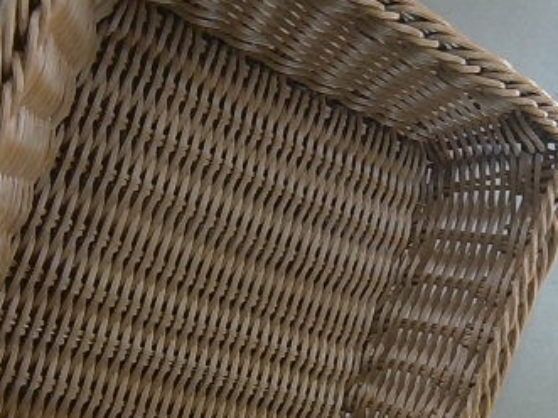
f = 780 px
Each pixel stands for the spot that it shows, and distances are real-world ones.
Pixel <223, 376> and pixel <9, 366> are 8.9 centimetres apart.
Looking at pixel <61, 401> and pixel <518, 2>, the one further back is pixel <518, 2>.
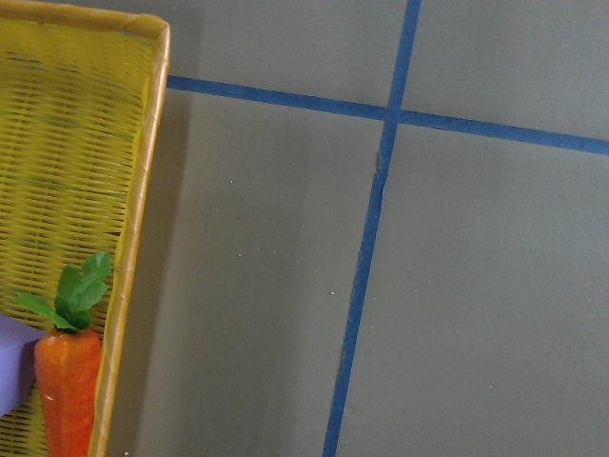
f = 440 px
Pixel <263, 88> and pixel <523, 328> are 26.7 centimetres apart.
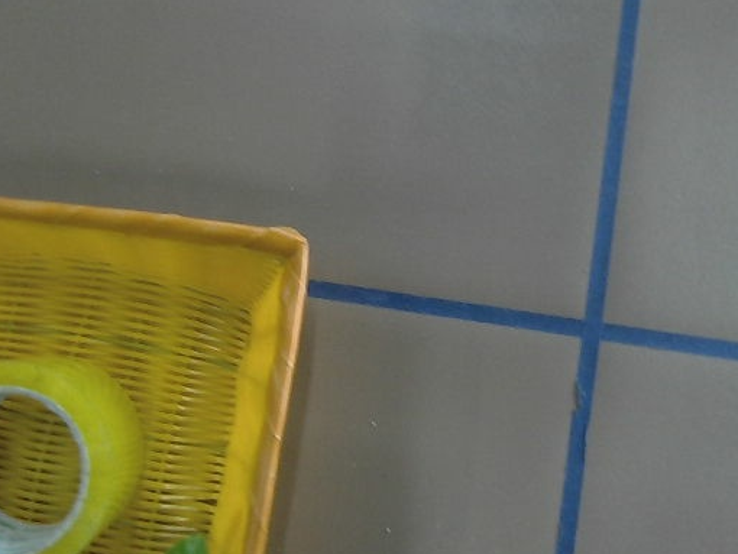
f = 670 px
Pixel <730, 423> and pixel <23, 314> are 40.2 centimetres apart.
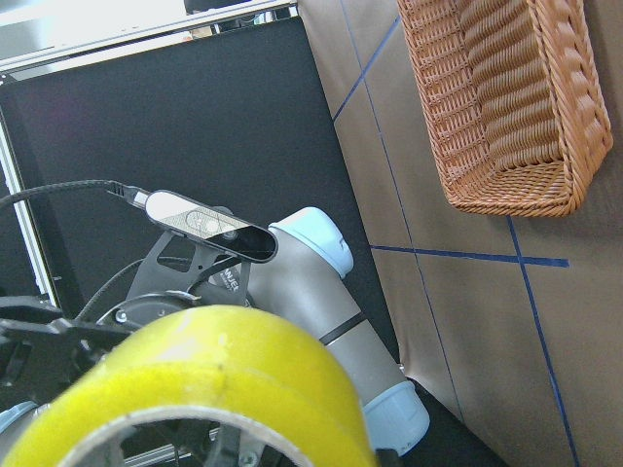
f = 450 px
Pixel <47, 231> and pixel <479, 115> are 119.3 centimetres apart.
